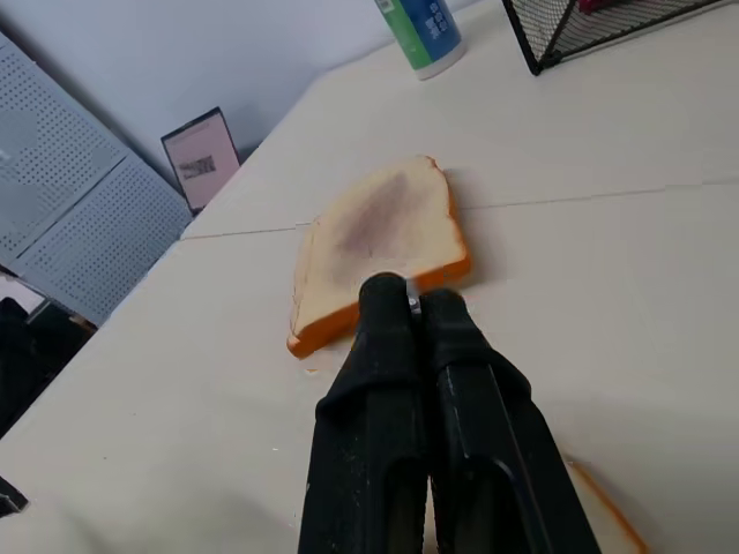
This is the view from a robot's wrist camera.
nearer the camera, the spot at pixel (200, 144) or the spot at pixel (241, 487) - The spot at pixel (241, 487).
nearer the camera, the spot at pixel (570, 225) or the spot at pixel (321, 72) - The spot at pixel (570, 225).
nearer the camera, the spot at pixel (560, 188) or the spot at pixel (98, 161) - The spot at pixel (560, 188).
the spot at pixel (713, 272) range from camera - 169 mm.
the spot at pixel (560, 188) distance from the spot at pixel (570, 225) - 31 mm.
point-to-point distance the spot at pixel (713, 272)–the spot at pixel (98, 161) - 1530 mm.
